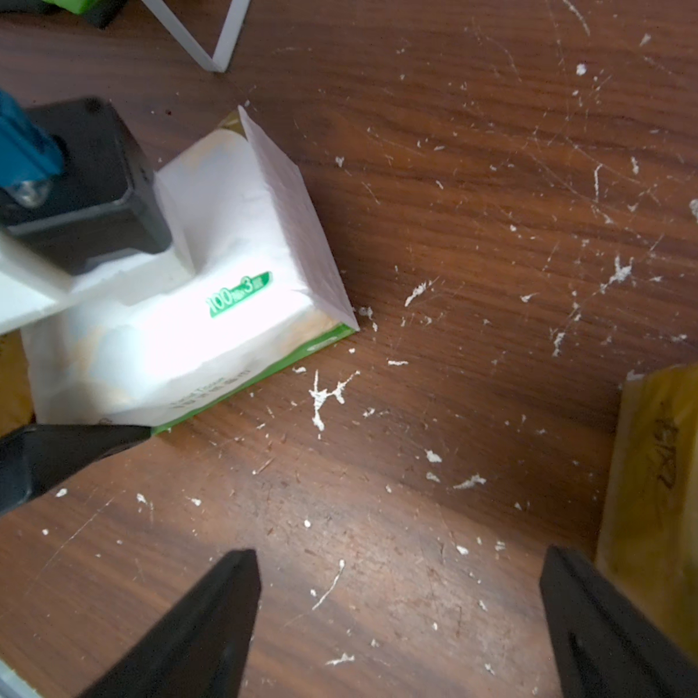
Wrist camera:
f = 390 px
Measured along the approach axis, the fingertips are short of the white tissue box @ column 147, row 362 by 7.3 centimeters.
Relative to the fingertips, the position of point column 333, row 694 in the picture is lower.
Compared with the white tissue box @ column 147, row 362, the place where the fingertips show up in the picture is lower.
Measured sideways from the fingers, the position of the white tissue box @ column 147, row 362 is 9.9 centimeters to the left.
